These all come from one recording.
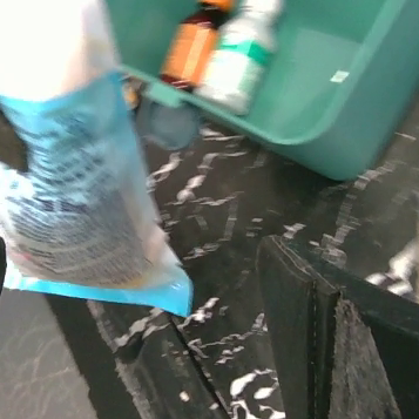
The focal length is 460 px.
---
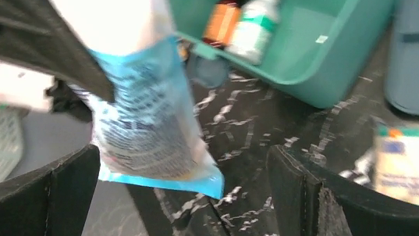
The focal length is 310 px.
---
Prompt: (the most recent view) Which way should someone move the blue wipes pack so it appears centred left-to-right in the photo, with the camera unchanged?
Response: right

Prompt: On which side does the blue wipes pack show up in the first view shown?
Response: left

